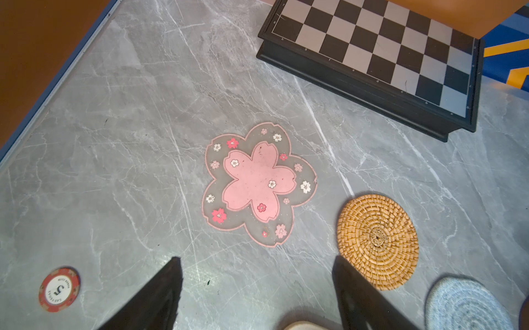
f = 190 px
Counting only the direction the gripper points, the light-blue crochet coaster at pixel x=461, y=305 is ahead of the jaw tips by 6.5 cm.
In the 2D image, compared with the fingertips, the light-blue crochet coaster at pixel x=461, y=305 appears lower.
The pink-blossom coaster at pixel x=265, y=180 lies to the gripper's right.
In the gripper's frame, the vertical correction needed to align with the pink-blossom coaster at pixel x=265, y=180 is 4.4 cm down.
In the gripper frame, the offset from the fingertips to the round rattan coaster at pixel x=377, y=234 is 15.5 cm to the right, 9.6 cm down and 10.9 cm forward.
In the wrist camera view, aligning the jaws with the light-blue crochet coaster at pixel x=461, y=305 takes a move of 25.2 cm to the right and 16.1 cm down.
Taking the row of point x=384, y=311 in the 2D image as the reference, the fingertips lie above it.
